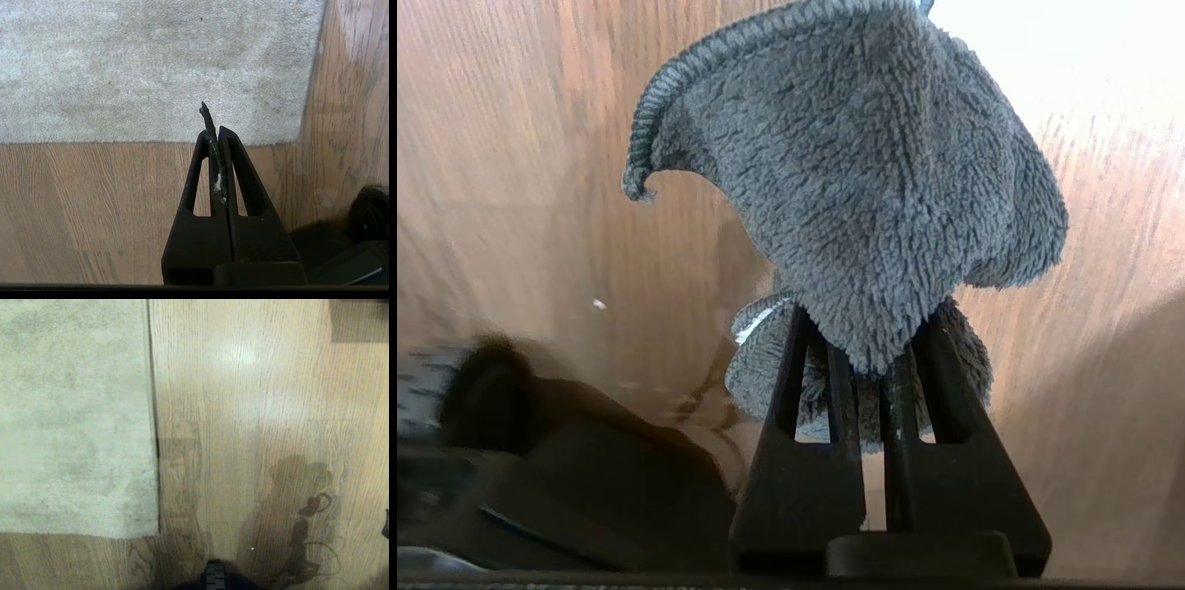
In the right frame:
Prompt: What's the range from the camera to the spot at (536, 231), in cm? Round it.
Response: About 47 centimeters

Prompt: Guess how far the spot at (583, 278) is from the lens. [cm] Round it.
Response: About 49 centimeters

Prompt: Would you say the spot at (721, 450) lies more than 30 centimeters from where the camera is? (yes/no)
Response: Yes

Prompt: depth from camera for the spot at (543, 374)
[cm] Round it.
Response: About 55 centimeters

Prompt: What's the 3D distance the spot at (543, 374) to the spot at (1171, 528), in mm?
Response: About 745 millimeters

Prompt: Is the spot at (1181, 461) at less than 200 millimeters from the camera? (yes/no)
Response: No

